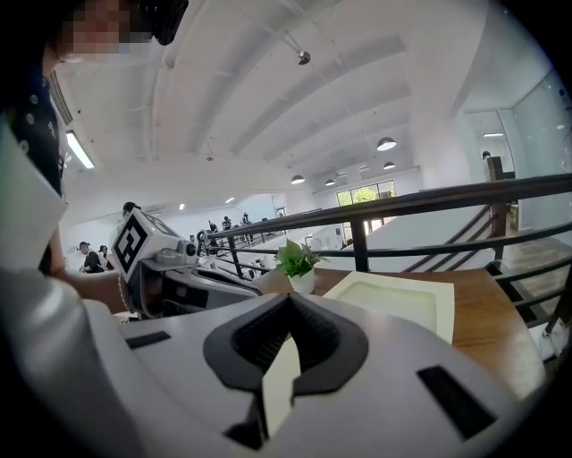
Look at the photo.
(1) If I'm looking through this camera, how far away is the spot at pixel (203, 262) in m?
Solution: 1.28 meters.
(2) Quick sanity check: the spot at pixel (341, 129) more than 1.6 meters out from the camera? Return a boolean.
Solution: True
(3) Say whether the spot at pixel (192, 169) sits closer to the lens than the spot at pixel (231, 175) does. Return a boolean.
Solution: True
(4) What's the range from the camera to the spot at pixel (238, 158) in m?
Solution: 4.60 meters.
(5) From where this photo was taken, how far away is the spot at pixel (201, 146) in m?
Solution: 3.13 meters.
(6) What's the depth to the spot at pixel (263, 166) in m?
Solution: 5.20 meters.
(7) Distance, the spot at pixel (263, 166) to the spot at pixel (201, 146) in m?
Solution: 2.53 meters.
